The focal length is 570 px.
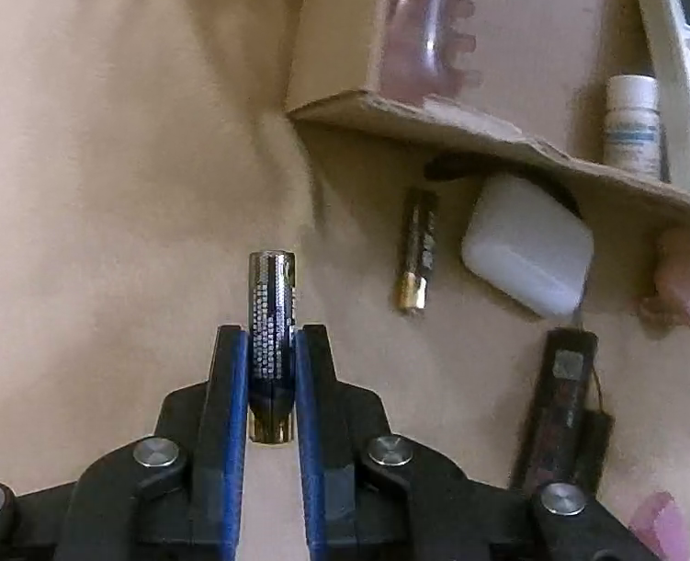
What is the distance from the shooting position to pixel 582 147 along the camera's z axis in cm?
22.7

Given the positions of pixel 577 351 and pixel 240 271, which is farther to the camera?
pixel 577 351

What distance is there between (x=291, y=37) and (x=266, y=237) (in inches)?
2.93

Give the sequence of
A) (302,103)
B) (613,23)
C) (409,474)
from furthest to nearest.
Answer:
(613,23), (302,103), (409,474)

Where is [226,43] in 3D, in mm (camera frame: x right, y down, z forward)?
(-41, -83, 184)

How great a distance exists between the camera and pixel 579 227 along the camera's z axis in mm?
202

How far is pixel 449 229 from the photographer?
0.661 feet

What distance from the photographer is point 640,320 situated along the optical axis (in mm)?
227

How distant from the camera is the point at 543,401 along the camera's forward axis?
0.201 m

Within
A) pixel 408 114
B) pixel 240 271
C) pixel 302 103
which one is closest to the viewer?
pixel 408 114

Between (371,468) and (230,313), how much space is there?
0.352 feet

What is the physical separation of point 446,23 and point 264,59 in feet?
0.238

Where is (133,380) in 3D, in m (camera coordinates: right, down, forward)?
(-0.065, 0.033, 0.167)

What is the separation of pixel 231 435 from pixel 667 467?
0.230 m

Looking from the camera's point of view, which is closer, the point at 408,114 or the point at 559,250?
the point at 408,114

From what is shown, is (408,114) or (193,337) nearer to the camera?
(408,114)

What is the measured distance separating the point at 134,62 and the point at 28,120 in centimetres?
4.2

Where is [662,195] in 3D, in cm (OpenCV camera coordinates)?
(8.5, -1.9, 13.3)

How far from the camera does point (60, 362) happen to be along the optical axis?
16.0cm

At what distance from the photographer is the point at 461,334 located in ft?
0.654

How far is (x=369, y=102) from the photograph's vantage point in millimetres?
106

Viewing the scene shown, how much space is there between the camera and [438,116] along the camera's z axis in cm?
11.1

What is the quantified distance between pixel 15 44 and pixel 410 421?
19.2 centimetres
